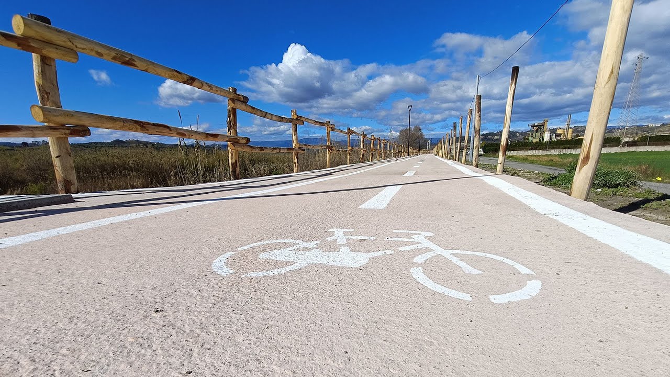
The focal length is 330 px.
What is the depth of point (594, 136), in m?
2.13
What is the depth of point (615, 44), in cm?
204.5
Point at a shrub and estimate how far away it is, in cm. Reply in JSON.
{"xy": [598, 179], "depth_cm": 300.2}
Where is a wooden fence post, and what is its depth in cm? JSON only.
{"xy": [54, 101], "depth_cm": 209.2}
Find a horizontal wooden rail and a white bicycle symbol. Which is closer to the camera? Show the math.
Horizontal wooden rail: pixel (110, 55), depth: about 218.1 cm
White bicycle symbol: pixel (359, 260), depth: about 110.4 cm
Depths: 110.4 < 218.1
Answer: white bicycle symbol
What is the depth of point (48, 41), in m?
1.94
